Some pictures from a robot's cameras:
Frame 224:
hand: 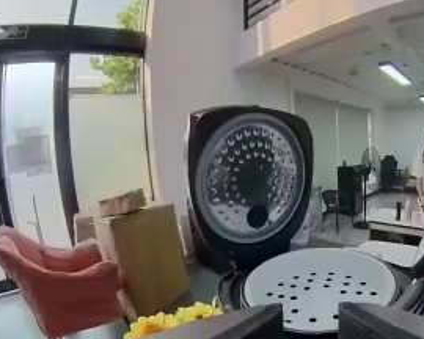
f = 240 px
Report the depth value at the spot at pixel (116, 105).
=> 3.01 m
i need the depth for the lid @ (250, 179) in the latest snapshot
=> 0.43 m
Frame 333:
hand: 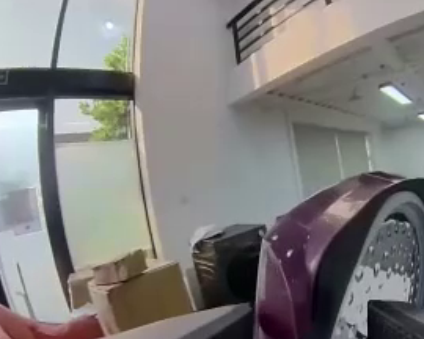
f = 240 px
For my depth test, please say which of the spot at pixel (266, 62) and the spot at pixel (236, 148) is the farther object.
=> the spot at pixel (236, 148)
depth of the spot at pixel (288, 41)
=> 2.31 m
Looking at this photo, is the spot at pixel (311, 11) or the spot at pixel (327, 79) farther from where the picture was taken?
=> the spot at pixel (327, 79)
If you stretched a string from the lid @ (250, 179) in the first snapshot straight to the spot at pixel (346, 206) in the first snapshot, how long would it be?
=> 4.50 m
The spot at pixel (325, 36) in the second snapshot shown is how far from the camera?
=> 1.91 m
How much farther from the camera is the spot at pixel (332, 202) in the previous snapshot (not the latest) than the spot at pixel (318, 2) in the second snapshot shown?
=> 1.81 m
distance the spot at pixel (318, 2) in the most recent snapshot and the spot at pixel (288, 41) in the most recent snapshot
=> 0.59 m
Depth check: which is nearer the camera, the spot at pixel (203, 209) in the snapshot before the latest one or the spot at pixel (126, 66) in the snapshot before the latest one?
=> the spot at pixel (203, 209) in the snapshot before the latest one
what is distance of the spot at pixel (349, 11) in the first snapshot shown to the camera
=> 1.74 m
